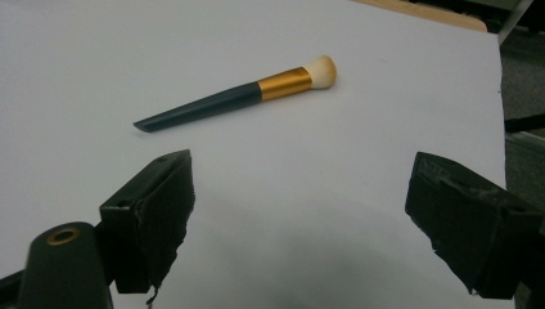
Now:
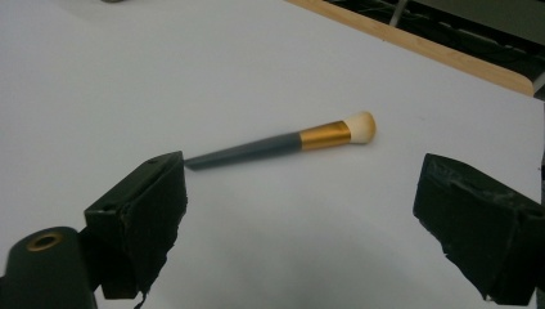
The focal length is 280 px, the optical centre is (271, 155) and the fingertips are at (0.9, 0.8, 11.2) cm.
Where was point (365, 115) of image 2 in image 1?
[325, 59]
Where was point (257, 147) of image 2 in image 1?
[216, 100]
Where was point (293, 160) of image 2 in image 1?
[253, 111]
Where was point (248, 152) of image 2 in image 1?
[207, 107]
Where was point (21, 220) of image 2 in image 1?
out of view
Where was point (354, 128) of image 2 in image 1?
[314, 73]
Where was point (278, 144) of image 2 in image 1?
[236, 96]
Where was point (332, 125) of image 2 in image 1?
[291, 72]
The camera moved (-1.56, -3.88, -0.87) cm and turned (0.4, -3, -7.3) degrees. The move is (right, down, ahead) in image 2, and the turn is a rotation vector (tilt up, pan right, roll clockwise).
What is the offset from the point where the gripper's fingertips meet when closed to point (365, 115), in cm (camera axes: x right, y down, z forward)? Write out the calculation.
In image 1: (325, 59)
Lens distortion: small
With the camera's turn undone = (325, 59) rotated by (-0.4, 3, 7.3) degrees = (352, 69)
Shift in y = 69 − 115 = -46 px
Pixels from centre = 69 − 155 = -86 px
Depth = (focal length × move down − pixels from centre × move ahead) / shift = (280 × (-3.88) − (-86) × (-0.87)) / (-46) = (-1086.4 − 74.82) / (-46) = -1161.22 / (-46) = 25.2 cm
Right of the camera = (x − centre x) × depth / focal length = (365 − 271) × 25.2 / 280 = 8.5 cm
Down from the camera = (y − centre y) × depth / focal length = (115 − 155) × 25.2 / 280 = -3.6 cm
Offset = (right, down, depth) − fingertips = (8.5, -3.6, 25.2) − (0.9, 0.8, 11.2) = (7.6, -4.4, 14.0) cm
Between the fingers? no
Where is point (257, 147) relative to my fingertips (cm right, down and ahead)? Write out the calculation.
In image 1: (216, 100)
Lens distortion: small
With the camera's turn undone = (216, 100) rotated by (-0.4, 3, 7.3) degrees = (238, 97)
Shift in y = 97 − 147 = -50 px
Pixels from centre = 97 − 155 = -58 px
Depth = (focal length × move down − pixels from centre × move ahead) / shift = (280 × (-3.88) − (-58) × (-0.87)) / (-50) = (-1086.4 − 50.46) / (-50) = -1136.86 / (-50) = 22.7 cm
Right of the camera = (x − centre x) × depth / focal length = (257 − 271) × 22.7 / 280 = -1.1 cm
Down from the camera = (y − centre y) × depth / focal length = (147 − 155) × 22.7 / 280 = -0.6 cm
Offset = (right, down, depth) − fingertips = (-1.1, -0.6, 22.7) − (0.9, 0.8, 11.2) = (-2.0, -1.4, 11.5) cm
Between the fingers? no
